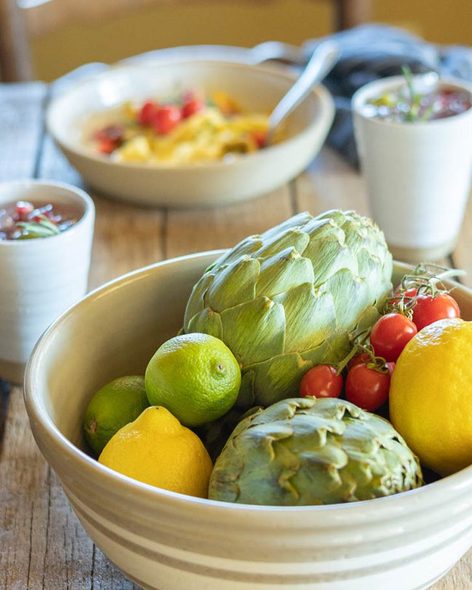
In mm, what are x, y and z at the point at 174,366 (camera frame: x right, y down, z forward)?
(-37, 43, 579)

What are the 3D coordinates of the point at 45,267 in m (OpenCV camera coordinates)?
(-0.15, -0.02, 0.77)

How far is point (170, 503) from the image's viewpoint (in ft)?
1.58

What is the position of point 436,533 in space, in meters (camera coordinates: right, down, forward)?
(0.10, 0.12, 0.50)

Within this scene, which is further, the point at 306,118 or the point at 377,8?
the point at 377,8

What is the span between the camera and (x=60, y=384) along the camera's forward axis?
64cm

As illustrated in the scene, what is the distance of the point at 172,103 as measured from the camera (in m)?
1.23

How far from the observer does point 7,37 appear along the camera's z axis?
152 centimetres

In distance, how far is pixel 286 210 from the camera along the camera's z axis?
1073 millimetres

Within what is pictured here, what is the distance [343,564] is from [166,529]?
0.09 meters

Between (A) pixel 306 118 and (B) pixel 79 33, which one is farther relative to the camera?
(B) pixel 79 33

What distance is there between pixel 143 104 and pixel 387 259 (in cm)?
65

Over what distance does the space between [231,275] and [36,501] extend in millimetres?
220

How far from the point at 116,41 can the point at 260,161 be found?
5.87ft

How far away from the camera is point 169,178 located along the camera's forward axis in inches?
40.8

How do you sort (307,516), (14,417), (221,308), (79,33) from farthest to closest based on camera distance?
(79,33)
(14,417)
(221,308)
(307,516)

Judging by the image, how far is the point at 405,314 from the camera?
2.10ft

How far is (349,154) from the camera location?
1.17 m

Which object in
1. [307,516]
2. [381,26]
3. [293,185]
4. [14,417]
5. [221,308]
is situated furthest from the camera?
[381,26]

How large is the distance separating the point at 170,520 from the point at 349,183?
2.30 ft

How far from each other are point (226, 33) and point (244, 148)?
5.53 ft

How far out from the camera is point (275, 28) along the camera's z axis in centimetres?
269

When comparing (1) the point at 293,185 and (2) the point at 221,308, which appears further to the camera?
(1) the point at 293,185
